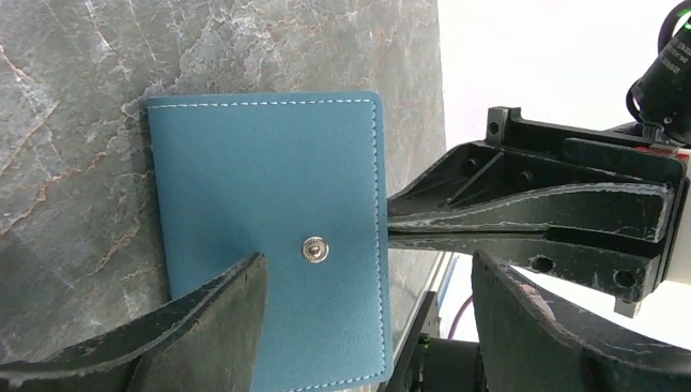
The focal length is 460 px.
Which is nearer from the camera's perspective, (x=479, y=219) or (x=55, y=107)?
(x=55, y=107)

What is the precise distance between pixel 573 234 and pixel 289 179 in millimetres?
125

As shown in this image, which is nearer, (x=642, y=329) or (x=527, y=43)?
(x=527, y=43)

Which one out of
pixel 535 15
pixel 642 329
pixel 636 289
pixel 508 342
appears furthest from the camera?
pixel 642 329

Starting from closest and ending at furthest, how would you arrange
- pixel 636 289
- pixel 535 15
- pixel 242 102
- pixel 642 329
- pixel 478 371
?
pixel 242 102, pixel 636 289, pixel 478 371, pixel 535 15, pixel 642 329

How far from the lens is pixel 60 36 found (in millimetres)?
126

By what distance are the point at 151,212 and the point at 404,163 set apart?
0.314m

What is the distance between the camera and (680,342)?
2.089 ft

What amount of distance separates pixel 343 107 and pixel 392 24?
281 millimetres

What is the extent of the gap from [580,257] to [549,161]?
46 millimetres

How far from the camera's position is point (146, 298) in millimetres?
152

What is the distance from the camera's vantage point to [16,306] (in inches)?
4.55

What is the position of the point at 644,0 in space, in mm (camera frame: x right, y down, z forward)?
(357, -234, 532)

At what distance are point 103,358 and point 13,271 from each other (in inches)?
2.43

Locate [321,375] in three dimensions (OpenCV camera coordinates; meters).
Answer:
(-0.008, 0.063, 0.162)

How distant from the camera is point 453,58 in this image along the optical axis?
0.634 meters

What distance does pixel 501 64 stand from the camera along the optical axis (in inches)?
24.24

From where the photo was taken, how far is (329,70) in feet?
0.932

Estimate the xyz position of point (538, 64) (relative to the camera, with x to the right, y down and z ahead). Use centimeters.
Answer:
(25.6, -17.3, 59.9)

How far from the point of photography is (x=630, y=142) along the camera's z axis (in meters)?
0.191

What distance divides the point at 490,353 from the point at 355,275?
0.177ft

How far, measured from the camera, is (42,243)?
0.398 feet
